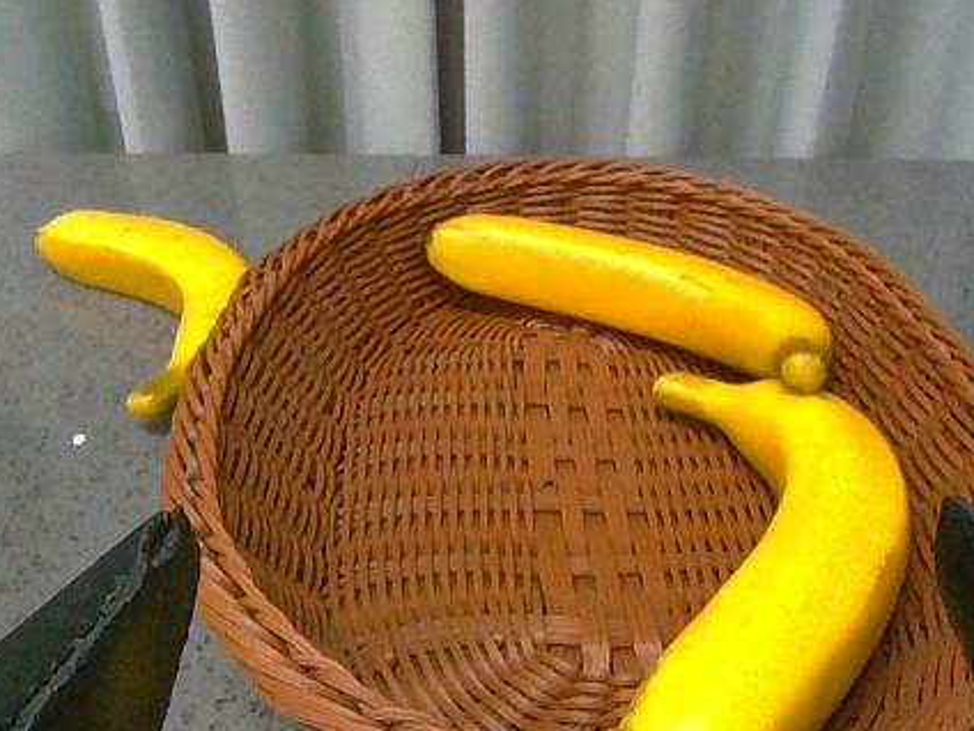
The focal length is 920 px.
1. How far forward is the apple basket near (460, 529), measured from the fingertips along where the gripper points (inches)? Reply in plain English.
Around 6.2 inches forward.
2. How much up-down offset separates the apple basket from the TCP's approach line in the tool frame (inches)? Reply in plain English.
Moving 5.8 inches down aligns it.
